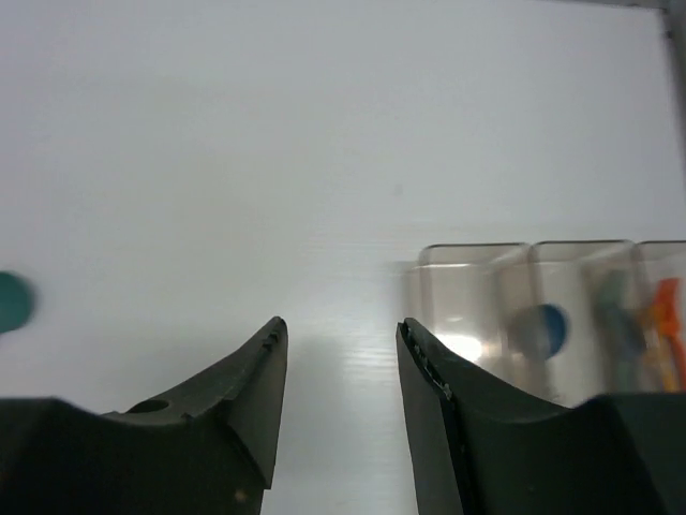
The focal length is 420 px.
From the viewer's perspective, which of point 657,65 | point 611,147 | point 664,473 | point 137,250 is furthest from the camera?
point 657,65

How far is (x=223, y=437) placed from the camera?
7.0 cm

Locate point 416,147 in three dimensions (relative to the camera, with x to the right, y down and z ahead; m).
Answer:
(0.059, -0.098, 0.365)

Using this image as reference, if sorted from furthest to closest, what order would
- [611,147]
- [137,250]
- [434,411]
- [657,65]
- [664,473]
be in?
1. [657,65]
2. [611,147]
3. [137,250]
4. [434,411]
5. [664,473]

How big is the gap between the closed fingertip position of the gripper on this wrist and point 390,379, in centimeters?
18.7

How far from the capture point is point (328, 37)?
0.381 metres

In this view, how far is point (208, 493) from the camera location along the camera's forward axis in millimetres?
63

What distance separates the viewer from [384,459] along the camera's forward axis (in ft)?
1.006

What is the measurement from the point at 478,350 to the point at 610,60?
1.027ft

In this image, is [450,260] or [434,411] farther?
[450,260]

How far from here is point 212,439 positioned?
0.210 feet

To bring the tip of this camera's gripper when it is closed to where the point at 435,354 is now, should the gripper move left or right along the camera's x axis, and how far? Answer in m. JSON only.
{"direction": "right", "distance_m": 0.024}

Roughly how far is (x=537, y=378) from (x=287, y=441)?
0.607 feet

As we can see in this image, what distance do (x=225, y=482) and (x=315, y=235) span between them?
0.276 m

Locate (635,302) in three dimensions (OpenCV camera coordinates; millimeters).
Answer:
(236, 34, 343)

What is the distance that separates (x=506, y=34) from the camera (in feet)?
1.310

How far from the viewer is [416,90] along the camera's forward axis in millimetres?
377

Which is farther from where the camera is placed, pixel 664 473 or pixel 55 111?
pixel 55 111

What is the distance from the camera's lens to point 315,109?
0.364 m

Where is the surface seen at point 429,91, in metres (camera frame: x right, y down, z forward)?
(0.073, -0.152, 0.378)

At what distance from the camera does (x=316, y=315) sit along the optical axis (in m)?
0.326

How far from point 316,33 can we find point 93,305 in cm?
29.7

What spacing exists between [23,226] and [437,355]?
13.85 inches

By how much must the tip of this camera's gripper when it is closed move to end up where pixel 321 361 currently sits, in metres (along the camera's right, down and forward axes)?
(-0.019, 0.053, 0.170)

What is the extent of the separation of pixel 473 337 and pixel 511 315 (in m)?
0.035

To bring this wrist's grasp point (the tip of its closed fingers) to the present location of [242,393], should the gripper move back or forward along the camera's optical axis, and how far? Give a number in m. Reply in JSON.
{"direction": "back", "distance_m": 0.066}

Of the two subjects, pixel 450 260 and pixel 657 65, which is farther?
pixel 657 65
